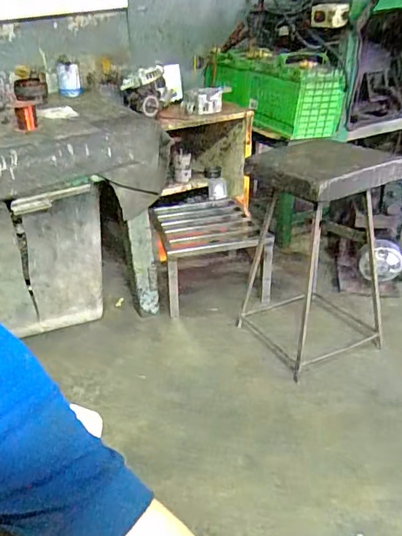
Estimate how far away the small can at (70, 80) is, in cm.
162.8
